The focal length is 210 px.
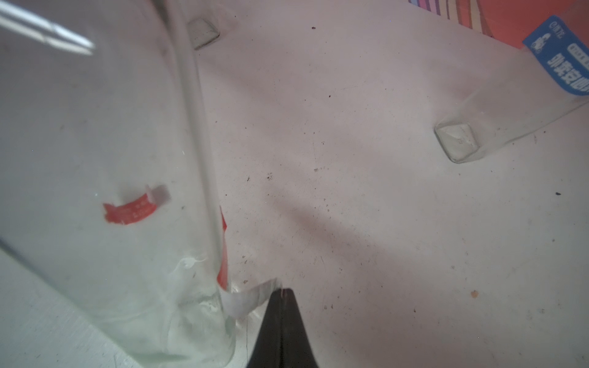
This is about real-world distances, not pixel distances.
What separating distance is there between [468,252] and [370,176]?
121 mm

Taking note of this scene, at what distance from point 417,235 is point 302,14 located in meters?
0.343

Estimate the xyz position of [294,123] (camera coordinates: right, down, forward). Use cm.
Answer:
(1.2, -6.9, 25.6)

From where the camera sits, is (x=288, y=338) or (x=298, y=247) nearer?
(x=288, y=338)

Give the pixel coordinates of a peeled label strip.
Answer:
(248,298)

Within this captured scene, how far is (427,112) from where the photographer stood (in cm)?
27.6

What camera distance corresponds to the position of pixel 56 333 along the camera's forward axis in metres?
0.169

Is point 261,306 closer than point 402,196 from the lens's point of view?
Yes

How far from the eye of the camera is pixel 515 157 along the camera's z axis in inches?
10.19

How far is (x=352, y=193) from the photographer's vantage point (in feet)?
0.748

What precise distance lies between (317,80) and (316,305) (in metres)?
0.255

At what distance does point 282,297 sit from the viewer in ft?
0.283

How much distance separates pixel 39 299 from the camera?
0.177 meters

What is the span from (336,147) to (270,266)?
14.6 centimetres

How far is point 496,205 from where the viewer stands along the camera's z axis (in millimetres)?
234

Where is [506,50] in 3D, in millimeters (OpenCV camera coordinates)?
(355, -198, 330)

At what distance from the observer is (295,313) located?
77 mm

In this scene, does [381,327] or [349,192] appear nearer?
[381,327]
